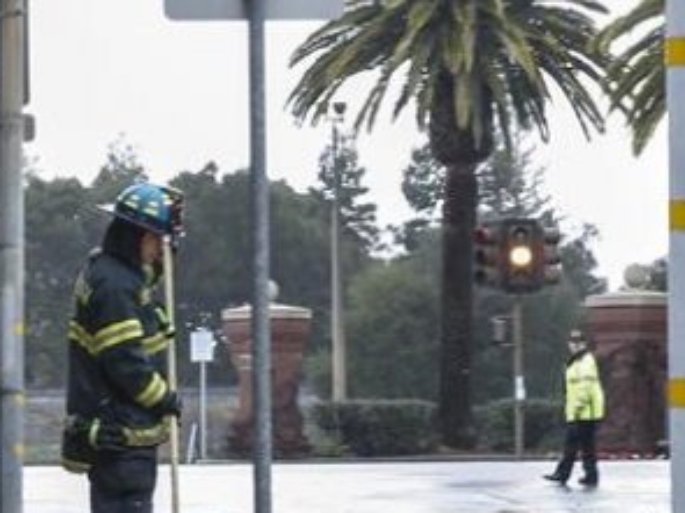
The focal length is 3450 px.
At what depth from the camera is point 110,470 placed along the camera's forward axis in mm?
15151

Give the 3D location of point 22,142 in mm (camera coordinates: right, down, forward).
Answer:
(-1705, -605, 18377)

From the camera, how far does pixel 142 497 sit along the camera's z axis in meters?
15.2

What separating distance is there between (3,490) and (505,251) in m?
31.1

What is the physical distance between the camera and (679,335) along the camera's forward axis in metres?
8.19

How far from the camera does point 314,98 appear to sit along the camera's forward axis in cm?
6280

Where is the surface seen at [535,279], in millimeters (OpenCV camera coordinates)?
(2758, 332, 49291)

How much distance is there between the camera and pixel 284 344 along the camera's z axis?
65.1 m

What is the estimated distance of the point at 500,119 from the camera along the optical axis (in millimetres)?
62474

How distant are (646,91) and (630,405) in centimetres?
590

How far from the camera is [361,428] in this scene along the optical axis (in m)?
65.3

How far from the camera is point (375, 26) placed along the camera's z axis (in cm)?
6087

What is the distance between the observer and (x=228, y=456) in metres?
65.7

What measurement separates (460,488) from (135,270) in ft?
62.6

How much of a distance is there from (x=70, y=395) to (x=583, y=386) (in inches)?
767

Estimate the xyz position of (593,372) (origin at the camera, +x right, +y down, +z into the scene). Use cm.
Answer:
(252, 117, 3459)

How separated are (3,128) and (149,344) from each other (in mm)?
3597
